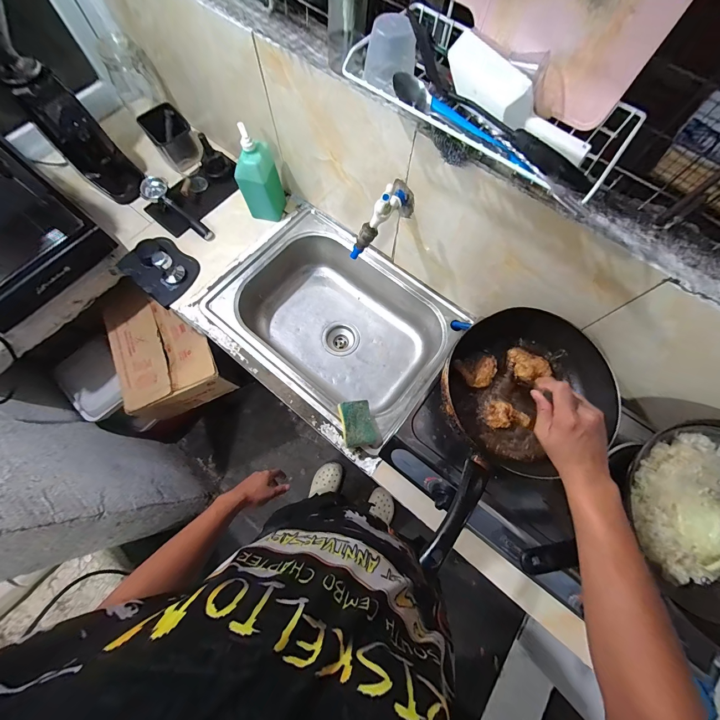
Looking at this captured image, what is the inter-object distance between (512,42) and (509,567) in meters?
0.876

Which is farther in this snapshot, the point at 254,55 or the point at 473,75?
the point at 254,55

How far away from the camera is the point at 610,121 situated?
414 mm

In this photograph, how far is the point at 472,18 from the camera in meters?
0.427

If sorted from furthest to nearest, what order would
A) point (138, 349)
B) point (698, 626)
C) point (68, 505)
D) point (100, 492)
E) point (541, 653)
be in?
1. point (541, 653)
2. point (138, 349)
3. point (100, 492)
4. point (68, 505)
5. point (698, 626)

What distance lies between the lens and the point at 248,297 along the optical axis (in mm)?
867

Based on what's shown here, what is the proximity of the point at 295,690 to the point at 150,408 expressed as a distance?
0.931 metres

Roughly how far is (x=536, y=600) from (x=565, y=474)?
40.2 centimetres

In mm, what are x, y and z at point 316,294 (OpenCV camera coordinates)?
(-139, -210, 996)

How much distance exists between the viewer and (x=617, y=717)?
279mm

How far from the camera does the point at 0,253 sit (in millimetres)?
781

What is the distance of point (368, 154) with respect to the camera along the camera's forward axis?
0.630 metres

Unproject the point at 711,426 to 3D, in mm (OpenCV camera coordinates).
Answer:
(578, 109, 511)

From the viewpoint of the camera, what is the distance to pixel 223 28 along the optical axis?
24.50 inches

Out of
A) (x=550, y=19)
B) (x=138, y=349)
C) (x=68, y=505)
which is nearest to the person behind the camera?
(x=550, y=19)

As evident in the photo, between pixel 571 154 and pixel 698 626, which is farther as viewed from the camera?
pixel 698 626

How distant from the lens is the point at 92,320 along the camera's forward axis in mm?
985

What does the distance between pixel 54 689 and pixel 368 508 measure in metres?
1.343

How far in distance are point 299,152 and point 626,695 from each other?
3.396 feet

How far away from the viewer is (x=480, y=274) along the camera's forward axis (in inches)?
27.19

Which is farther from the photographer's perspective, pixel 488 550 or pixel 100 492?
pixel 100 492

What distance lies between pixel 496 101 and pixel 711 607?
82.8cm

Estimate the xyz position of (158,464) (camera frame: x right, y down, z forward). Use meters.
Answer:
(-0.794, 0.411, 1.224)
